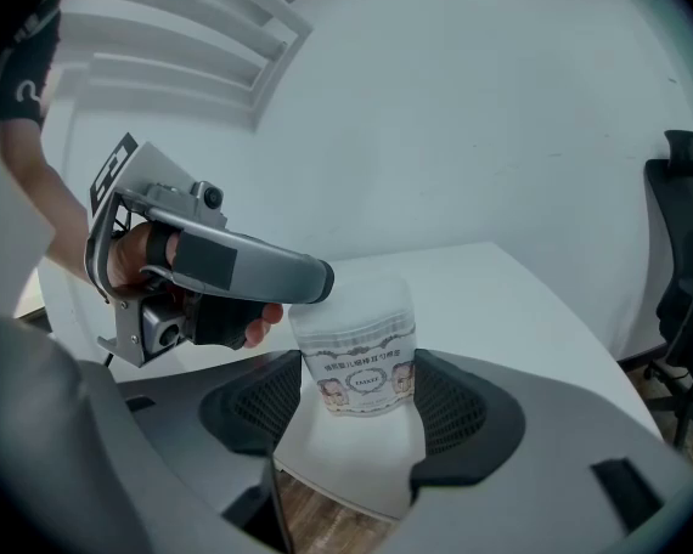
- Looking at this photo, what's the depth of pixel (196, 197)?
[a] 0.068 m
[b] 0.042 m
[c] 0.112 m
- [c]
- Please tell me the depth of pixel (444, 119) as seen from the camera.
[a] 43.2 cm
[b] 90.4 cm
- [a]
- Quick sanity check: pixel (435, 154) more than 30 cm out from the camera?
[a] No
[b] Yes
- [b]
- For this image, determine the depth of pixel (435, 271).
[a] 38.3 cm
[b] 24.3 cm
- [a]
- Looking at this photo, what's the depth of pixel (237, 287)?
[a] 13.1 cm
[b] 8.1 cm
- [b]
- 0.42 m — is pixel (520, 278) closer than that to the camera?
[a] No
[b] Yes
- [b]
